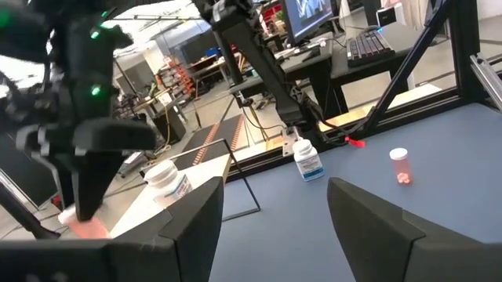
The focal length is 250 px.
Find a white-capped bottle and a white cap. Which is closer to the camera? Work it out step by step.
White-capped bottle: pixel (169, 186), depth ≈ 32.4 cm
White cap: pixel (398, 153), depth ≈ 42.5 cm
Comparison: 32.4 < 42.5
Answer: white-capped bottle
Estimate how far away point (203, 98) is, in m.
4.89
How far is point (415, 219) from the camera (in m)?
0.07
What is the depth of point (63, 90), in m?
0.25
